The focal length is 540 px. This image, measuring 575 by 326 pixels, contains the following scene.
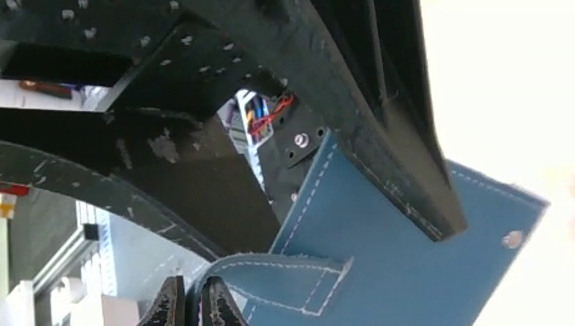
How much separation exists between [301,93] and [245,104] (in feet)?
1.565

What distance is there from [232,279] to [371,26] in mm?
78

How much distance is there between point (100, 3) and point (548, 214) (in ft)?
1.033

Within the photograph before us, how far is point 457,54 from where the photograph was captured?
425 millimetres

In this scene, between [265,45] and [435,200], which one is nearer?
[265,45]

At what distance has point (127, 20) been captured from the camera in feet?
0.448

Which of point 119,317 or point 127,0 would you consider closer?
point 127,0

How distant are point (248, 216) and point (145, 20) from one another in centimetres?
7.4

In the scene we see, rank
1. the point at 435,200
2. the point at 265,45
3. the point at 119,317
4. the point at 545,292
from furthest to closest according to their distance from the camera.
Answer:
the point at 119,317 > the point at 545,292 > the point at 435,200 > the point at 265,45

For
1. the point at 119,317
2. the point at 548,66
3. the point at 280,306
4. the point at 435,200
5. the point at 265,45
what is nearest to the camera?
the point at 265,45

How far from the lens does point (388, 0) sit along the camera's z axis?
0.161 metres

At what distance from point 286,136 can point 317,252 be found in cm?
37.8

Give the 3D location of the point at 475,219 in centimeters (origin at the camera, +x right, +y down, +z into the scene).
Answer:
(5.6, 1.7, 17.1)

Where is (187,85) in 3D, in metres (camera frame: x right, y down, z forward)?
(-0.033, -0.025, 0.176)

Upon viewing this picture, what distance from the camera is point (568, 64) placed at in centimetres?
36.5

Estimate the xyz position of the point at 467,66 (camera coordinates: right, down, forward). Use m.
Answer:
(0.127, -0.068, 0.416)

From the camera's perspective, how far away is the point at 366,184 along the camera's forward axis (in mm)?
159

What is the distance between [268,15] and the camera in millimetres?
114

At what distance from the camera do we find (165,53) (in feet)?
0.508

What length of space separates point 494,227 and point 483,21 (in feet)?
0.917

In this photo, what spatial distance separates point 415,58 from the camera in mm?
159

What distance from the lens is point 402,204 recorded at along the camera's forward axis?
0.143m

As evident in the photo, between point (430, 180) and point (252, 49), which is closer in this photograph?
point (252, 49)
